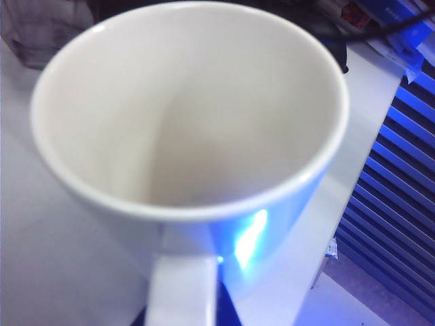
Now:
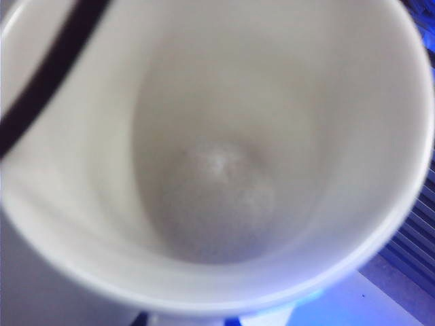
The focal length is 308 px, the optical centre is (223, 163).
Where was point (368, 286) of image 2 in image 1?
[367, 314]
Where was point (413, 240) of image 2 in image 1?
[409, 265]
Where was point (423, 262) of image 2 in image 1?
[420, 287]
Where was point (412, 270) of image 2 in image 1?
[410, 296]
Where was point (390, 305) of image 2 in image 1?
out of view
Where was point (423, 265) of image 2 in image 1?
[421, 290]
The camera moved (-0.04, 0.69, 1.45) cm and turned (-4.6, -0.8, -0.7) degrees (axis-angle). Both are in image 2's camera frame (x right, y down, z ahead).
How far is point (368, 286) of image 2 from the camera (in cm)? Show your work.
Match in image 1: (367, 314)
Lens distortion: small
With the camera's turn undone = (367, 314) rotated by (4.6, 0.8, 0.7) degrees = (365, 287)
Parallax in x = 365 − 368 = -3 px, too small to triangulate
Depth ≈ 99.7 cm
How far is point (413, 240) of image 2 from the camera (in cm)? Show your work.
Match in image 1: (409, 265)
Lens distortion: small
With the camera's turn undone = (409, 265) rotated by (4.6, 0.8, 0.7) degrees = (409, 241)
Parallax in x = 409 − 413 = -4 px, too small to triangulate
Depth ≈ 96.6 cm
